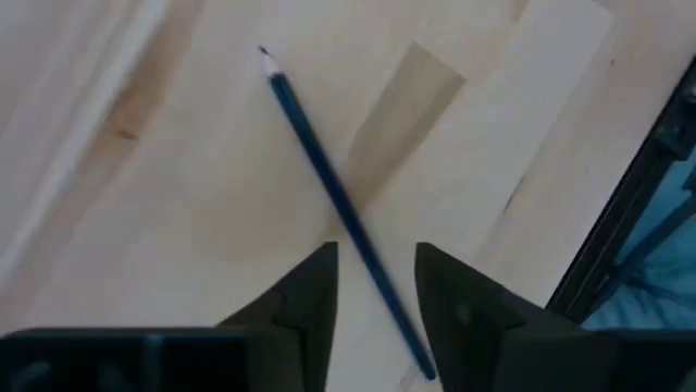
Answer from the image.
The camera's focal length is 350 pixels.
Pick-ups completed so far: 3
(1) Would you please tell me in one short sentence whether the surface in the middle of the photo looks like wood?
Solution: Yes, the surface looks like light-coloured wood.
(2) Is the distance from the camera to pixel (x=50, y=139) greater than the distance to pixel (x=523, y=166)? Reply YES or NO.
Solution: NO.
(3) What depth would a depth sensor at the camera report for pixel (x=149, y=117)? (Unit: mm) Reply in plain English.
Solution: Its depth is about 146 mm.
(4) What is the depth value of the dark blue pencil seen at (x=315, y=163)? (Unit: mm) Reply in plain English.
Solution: Maybe 157 mm.
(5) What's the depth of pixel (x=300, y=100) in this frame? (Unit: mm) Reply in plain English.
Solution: The camera is 156 mm from pixel (x=300, y=100).
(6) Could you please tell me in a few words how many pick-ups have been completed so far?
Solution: 3 pick-ups
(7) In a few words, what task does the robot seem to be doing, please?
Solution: Reaching to pick up a pencil
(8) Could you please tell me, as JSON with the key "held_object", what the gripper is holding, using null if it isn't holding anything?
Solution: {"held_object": null}
